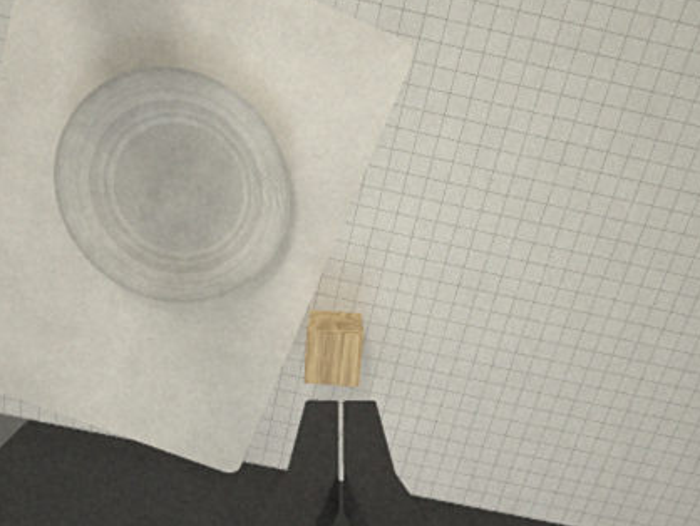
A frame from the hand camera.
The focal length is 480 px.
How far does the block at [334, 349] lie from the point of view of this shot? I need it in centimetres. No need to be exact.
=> 40 cm
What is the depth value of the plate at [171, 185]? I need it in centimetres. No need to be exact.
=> 40 cm
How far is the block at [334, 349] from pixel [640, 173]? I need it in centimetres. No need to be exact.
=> 29 cm
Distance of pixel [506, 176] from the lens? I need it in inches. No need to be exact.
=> 16 in
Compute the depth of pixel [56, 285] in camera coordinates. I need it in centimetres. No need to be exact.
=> 43 cm
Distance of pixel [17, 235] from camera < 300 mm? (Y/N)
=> N
